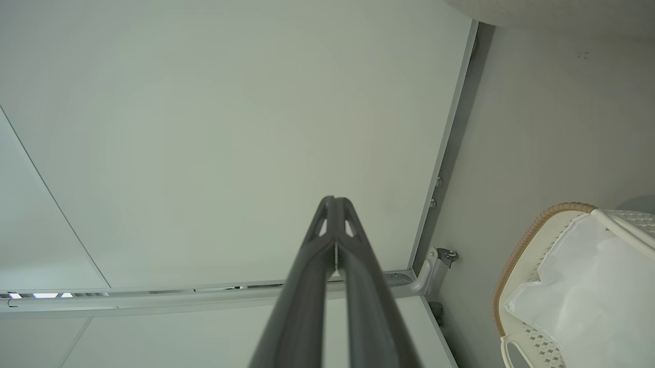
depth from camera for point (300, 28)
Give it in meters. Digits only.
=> 0.561
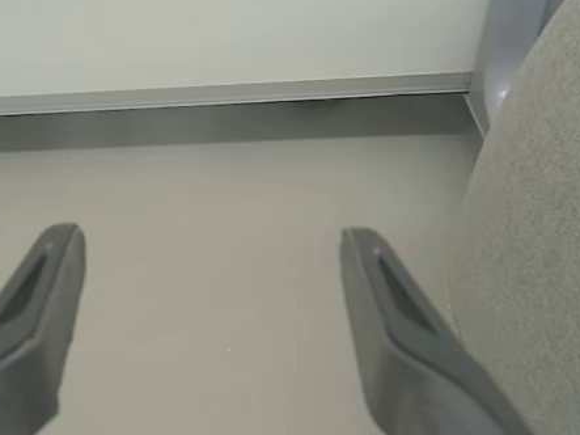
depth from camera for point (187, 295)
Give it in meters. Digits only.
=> 0.485
